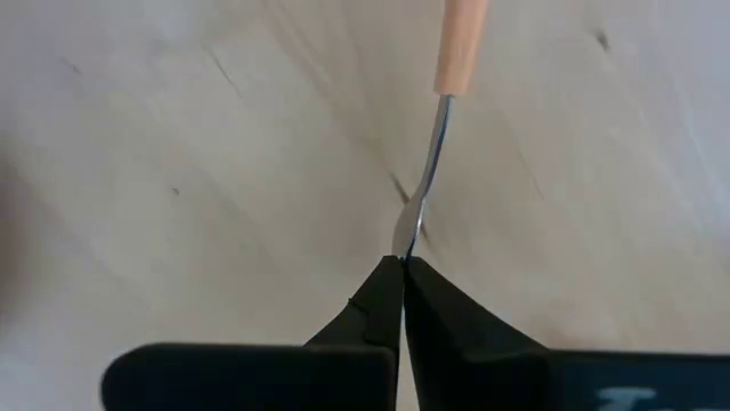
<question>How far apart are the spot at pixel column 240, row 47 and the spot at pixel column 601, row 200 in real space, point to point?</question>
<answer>0.139 meters</answer>
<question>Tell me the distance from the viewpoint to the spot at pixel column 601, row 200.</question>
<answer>0.137 meters</answer>
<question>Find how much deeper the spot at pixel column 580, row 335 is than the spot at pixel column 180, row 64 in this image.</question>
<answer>0.027 meters</answer>
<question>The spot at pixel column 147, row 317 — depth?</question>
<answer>0.136 meters</answer>
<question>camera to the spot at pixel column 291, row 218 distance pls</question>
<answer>0.132 meters</answer>
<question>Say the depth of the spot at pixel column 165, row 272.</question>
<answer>0.133 meters</answer>
